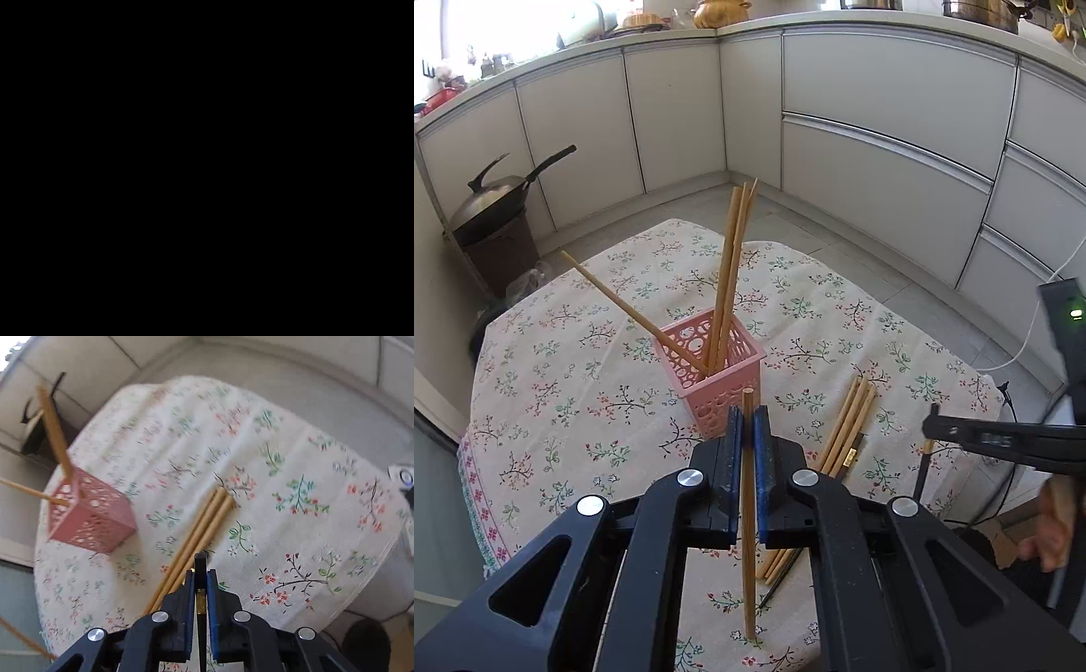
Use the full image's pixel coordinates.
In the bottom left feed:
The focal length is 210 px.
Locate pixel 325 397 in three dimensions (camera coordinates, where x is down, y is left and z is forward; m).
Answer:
(-0.362, -0.384, 0.531)

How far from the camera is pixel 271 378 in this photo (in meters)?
0.658

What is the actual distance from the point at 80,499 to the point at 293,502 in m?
0.219

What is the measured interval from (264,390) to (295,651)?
2.532ft

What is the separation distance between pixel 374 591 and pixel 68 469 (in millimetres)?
571

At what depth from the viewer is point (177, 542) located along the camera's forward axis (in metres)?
0.229

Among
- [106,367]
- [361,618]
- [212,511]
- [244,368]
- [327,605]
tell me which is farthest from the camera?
[106,367]

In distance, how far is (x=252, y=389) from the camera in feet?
2.197

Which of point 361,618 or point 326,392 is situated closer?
point 361,618

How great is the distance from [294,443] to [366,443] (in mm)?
406

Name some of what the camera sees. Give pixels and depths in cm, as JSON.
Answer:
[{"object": "black chopstick", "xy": [201, 566], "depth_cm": 11.6}]

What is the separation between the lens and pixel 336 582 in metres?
0.145

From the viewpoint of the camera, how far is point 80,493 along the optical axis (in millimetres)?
193

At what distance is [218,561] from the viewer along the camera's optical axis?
20.0cm

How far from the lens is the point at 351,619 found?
29.9cm

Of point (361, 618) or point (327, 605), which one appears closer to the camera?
point (327, 605)

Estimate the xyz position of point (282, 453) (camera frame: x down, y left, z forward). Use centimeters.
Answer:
(-5.8, -8.4, 21.7)

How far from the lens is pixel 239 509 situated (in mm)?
215
